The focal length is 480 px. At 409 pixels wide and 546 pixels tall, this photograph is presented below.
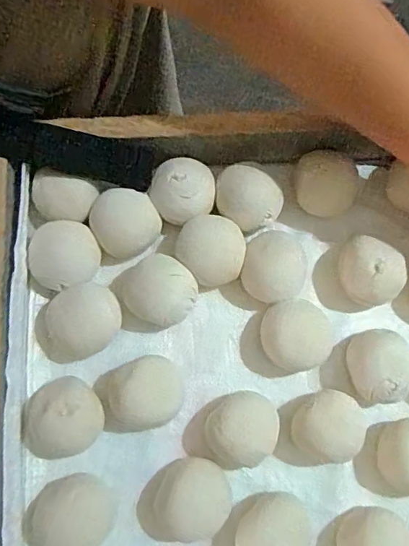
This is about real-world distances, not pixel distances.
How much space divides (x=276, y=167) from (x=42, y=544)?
34.8 cm

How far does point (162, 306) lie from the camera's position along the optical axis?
0.367 metres

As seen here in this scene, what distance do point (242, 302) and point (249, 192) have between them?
0.091m

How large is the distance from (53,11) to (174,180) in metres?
0.139

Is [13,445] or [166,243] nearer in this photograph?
[13,445]

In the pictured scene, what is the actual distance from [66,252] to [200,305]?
4.60 inches

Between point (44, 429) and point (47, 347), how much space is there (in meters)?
0.069

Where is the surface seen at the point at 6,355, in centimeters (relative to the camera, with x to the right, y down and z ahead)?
(-14.0, 5.8, 34.4)

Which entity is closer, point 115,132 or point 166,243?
point 115,132

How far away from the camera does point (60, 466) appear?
14.55 inches

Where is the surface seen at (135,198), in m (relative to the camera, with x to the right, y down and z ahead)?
(-0.055, -0.059, 0.388)

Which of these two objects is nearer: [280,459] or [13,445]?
[13,445]

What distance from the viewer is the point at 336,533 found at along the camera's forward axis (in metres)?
0.361

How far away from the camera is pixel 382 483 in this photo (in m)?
0.373

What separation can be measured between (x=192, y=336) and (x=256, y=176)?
140mm

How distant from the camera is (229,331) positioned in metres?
0.403

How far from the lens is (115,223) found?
39.0 cm

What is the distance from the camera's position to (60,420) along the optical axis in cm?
33.9

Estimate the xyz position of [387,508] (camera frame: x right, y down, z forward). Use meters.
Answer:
(0.142, 0.182, 0.371)

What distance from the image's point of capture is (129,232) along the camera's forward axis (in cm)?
39.1

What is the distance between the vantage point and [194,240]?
0.384 m
